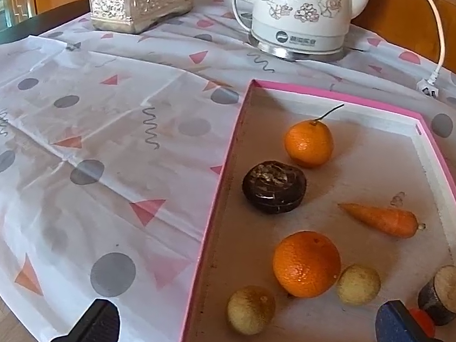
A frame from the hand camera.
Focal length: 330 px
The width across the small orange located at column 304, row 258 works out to 37 mm.
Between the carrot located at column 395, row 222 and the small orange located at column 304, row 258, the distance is 91 mm.
